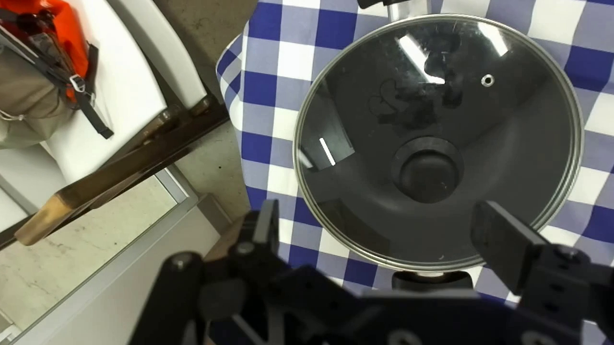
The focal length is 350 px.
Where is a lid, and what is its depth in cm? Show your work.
Pixel: (440, 127)
Edges: (315, 214), (558, 68)
Span in pixels = sqrt((558 - 315)^2 + (214 - 68)^2) = 283 px
Physical span ≈ 24.6 cm
Depth = focal length * physical span / span in pixels = 350 * 24.6 / 283 = 30.4 cm
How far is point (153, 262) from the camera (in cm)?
116.9
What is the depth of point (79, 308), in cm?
92.9
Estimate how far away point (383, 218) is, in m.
0.368
